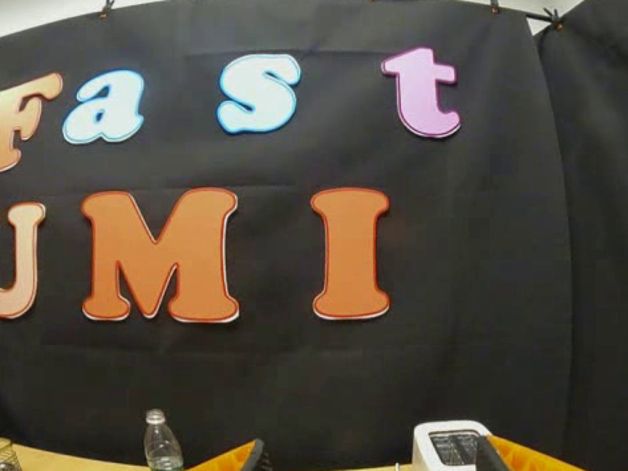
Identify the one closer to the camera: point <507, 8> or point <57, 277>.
Point <57, 277>, by the look of it.
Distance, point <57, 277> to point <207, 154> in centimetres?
About 48.4 cm.
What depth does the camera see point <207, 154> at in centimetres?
That's 93.2 cm.
